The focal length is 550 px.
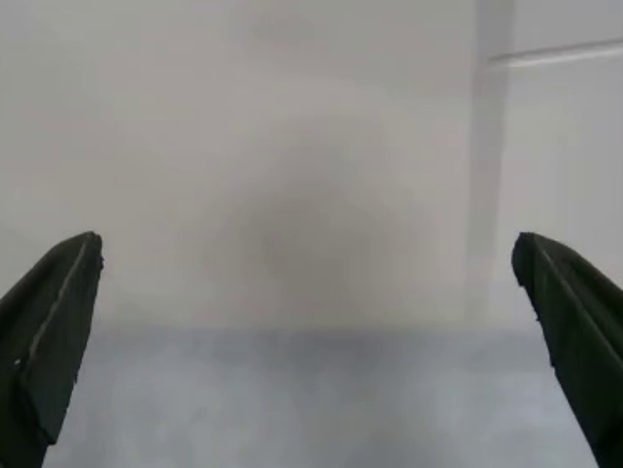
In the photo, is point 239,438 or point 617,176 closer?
point 617,176

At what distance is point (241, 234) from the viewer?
0.44 m

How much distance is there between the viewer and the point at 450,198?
1.247ft

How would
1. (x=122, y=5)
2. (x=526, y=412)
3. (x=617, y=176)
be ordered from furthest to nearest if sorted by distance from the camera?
1. (x=526, y=412)
2. (x=617, y=176)
3. (x=122, y=5)

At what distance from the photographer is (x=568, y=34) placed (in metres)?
0.26

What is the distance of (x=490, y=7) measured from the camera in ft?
0.81

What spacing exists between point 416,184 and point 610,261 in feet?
0.64

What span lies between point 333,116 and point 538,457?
22.18 inches

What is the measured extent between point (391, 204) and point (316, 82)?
12.8 cm

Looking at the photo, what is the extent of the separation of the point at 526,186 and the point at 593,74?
0.10 m

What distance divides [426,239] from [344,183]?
10.2cm

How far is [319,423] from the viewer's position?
0.74 meters

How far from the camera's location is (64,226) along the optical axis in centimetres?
44.8

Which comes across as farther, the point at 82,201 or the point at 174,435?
the point at 174,435

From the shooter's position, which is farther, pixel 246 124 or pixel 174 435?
pixel 174 435

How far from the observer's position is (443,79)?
0.28 m

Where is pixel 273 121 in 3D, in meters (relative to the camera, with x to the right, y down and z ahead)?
(-0.022, -0.065, 0.317)

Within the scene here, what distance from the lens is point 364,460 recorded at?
27.93 inches

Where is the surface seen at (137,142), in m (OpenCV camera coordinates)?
(-0.109, -0.057, 0.340)

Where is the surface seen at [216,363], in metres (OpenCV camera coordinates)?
(-0.146, 0.198, 0.819)

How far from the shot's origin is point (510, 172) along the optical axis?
352 mm

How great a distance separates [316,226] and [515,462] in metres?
0.45

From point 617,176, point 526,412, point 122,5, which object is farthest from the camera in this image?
point 526,412
